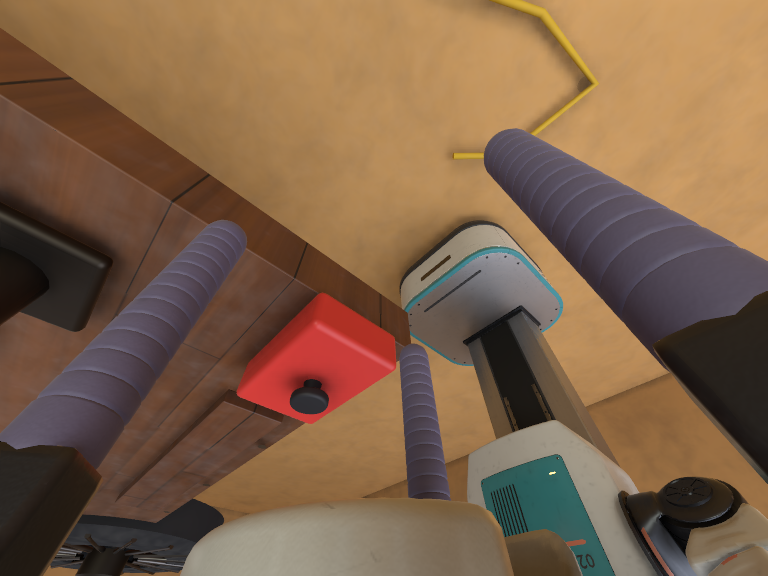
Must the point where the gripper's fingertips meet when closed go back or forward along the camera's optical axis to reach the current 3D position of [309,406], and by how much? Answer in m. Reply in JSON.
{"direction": "forward", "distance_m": 0.198}

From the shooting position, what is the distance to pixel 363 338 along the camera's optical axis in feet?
1.092

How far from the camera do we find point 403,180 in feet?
3.400

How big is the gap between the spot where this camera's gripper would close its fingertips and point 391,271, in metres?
1.141

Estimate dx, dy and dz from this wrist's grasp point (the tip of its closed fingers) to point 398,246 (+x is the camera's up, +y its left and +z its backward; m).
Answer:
(0.155, -0.061, -1.062)

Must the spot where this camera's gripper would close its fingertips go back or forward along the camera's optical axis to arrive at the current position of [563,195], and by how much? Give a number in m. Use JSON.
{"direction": "back", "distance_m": 0.079}

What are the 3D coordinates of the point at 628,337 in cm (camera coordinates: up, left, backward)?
(-26.4, -130.4, -157.5)

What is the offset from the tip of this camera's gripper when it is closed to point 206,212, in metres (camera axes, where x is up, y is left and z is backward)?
(0.061, 0.174, -0.153)

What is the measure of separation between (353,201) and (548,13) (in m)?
0.729

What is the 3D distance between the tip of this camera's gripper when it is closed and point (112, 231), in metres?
0.305

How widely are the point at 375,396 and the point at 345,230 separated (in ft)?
3.873

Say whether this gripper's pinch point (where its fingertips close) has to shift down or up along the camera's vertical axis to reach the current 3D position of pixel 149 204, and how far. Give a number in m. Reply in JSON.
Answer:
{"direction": "up", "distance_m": 0.063}

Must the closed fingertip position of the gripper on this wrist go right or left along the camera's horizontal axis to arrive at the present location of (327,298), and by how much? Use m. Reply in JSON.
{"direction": "left", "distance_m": 0.061}

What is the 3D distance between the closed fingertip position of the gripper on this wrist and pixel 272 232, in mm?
251

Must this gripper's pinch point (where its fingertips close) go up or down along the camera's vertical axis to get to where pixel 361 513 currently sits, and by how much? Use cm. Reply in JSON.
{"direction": "down", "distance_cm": 4.1}

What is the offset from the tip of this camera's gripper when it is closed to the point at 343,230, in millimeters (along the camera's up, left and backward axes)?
(211, 156, -1013)

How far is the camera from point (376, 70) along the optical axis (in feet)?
2.759

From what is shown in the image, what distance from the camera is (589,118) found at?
0.926 meters

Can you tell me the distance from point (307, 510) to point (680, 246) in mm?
61

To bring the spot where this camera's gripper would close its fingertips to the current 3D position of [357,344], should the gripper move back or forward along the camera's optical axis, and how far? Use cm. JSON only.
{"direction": "forward", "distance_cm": 18.1}
